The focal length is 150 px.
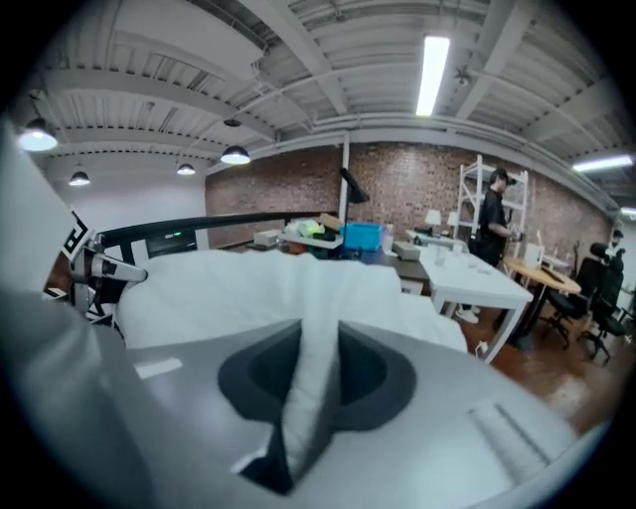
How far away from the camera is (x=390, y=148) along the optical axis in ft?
7.593

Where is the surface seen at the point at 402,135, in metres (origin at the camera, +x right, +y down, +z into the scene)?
(1.498, -2.023, 2.135)

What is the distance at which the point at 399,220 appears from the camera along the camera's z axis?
250.3 centimetres

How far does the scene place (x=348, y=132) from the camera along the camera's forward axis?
242.3 cm

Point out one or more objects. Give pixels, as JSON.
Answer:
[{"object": "person", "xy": [494, 224]}]

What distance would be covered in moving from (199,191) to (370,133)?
6209 mm

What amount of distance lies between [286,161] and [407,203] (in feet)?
9.268

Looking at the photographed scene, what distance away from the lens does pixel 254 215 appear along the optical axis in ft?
3.894

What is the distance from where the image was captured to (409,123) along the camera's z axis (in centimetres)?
181.6

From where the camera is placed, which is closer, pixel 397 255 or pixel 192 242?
pixel 397 255

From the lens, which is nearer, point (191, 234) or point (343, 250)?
point (343, 250)

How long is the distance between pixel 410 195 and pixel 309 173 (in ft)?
6.894

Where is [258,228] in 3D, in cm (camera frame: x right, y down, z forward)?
(-172.8, -54.1, 402.6)

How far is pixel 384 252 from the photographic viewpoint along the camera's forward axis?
101.3 centimetres

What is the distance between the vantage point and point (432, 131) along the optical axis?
6.164 feet

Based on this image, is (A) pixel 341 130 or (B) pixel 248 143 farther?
(B) pixel 248 143

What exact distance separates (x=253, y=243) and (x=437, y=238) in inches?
88.40

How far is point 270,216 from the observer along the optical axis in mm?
1366
